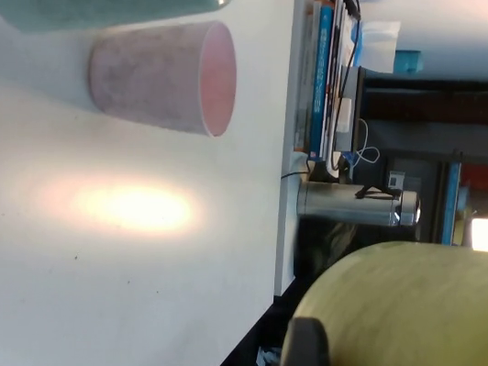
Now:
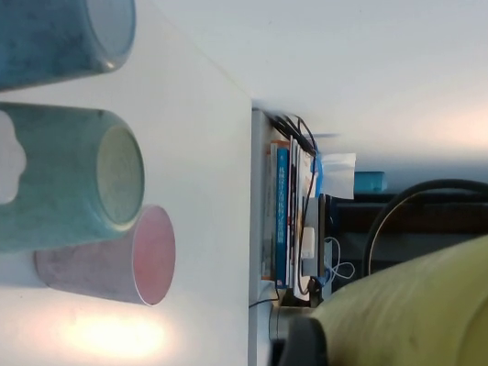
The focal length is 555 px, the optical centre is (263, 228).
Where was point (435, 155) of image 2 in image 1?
[482, 31]
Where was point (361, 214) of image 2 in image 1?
[388, 100]
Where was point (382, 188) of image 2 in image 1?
[417, 69]
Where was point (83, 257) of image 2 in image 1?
[143, 75]
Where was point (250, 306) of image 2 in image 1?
[282, 177]
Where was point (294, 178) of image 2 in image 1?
[337, 42]
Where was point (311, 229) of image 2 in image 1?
[348, 101]
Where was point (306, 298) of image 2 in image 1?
[336, 175]
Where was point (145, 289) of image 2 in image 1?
[208, 117]
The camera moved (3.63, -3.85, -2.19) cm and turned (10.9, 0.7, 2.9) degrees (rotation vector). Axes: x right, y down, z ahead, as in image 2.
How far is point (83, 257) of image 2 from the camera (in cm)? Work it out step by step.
Match in image 1: (143, 75)
Lens distortion: small
Corrected for the turn = (143, 75) rotated by (-10.9, -0.7, -2.9) degrees = (135, 190)
Shift in y = 190 − 257 = -67 px
Pixels from centre = 190 − 228 = -38 px
Depth = (focal length × move down − pixels from centre × move ahead) ÷ shift = (555 × (-3.85) − (-38) × (-2.19)) ÷ (-67) = (-2136.75 − 83.22) ÷ (-67) = -2219.97 ÷ (-67) = 33.1 cm
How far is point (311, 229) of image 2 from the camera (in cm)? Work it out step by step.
Match in image 1: (348, 101)
Lens distortion: small
Corrected for the turn = (348, 101) rotated by (-10.9, -0.7, -2.9) degrees = (335, 205)
Shift in x = 335 − 311 = 24 px
Pixels from centre = 335 − 263 = 72 px
Depth = (focal length × move right − pixels from centre × move ahead) ÷ shift = (555 × 3.63 − 72 × (-2.19)) ÷ 24 = (2014.65 − (-157.68)) ÷ 24 = 2172.33 ÷ 24 = 90.5 cm
